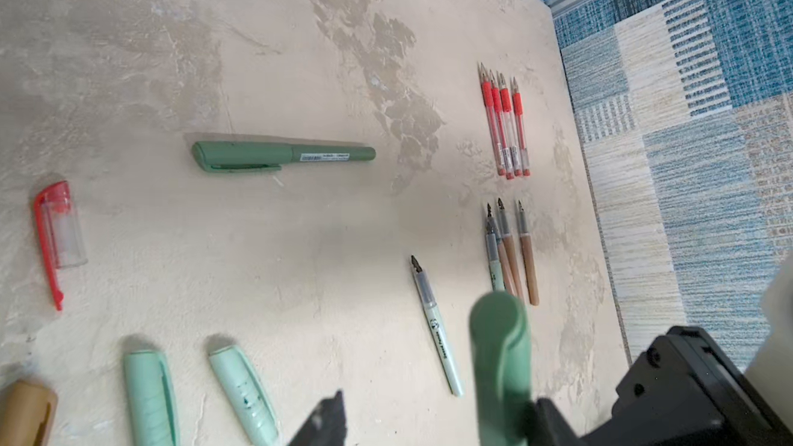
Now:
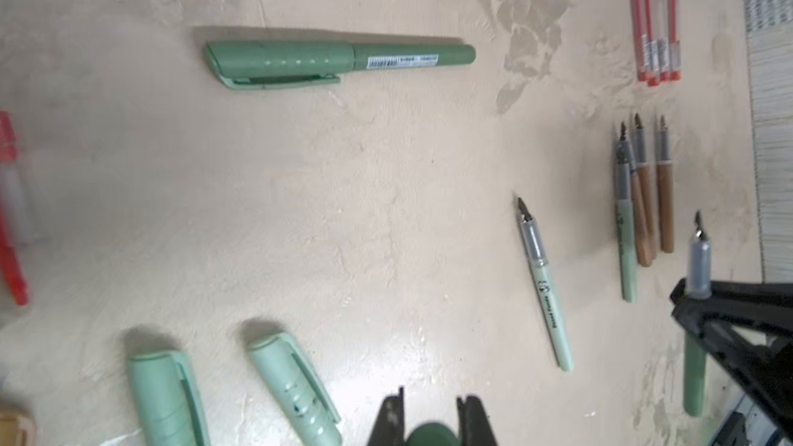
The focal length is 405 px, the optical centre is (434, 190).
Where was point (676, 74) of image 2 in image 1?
[527, 171]
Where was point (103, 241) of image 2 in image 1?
[114, 271]
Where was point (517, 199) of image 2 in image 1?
[411, 256]
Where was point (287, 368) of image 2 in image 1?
[239, 369]
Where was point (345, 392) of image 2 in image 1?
[280, 397]
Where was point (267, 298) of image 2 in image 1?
[224, 320]
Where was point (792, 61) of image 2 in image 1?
[614, 163]
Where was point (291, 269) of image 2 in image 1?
[242, 300]
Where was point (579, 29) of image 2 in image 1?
[451, 138]
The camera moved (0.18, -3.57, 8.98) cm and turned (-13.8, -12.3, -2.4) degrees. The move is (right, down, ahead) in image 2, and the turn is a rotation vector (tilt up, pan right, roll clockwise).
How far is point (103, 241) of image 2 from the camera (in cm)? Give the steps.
Match in image 1: (114, 271)
Lens distortion: small
With the camera's turn undone = (114, 271) rotated by (13.8, 12.3, 2.4) degrees = (239, 158)
Disparity in x = 239 − 103 = 136 px
Pixels from centre = 239 − 434 = -195 px
Depth = (focal length × move right − pixels from centre × move ahead) / disparity = (405 × 0.18 − (-195) × 8.98) / 136 = (72.9 − (-1751.1)) / 136 = 1824 / 136 = 13.4 cm
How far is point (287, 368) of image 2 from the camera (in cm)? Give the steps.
Match in image 1: (239, 369)
Lens distortion: small, but non-square pixels can throw off triangulation
Depth by eye ≈ 16.1 cm
